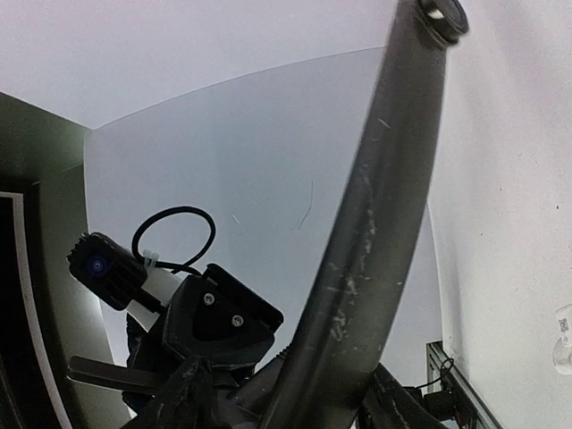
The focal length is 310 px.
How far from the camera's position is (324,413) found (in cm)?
6.4

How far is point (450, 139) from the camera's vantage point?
42.4 centimetres

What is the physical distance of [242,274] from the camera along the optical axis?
29.21 inches

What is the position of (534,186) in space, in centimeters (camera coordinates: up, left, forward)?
(2.8, -24.3, 22.4)

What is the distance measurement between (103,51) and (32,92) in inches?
9.93

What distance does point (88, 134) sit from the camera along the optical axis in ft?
2.908

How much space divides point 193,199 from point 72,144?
739 mm

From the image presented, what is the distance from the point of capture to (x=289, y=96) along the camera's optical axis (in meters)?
0.738

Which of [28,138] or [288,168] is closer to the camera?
[288,168]

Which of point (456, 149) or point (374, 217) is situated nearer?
point (374, 217)

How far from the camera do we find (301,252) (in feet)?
2.339

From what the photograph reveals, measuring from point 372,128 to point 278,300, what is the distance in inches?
26.89

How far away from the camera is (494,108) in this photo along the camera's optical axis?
0.268 m

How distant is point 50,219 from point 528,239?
180.3 centimetres

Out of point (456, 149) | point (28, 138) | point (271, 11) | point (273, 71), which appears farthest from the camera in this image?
point (28, 138)

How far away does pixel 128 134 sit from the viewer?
0.843m

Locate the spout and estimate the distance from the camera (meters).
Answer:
[375,224], 0.069 meters

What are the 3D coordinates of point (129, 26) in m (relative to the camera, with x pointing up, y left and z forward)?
(0.364, 0.290, 0.468)
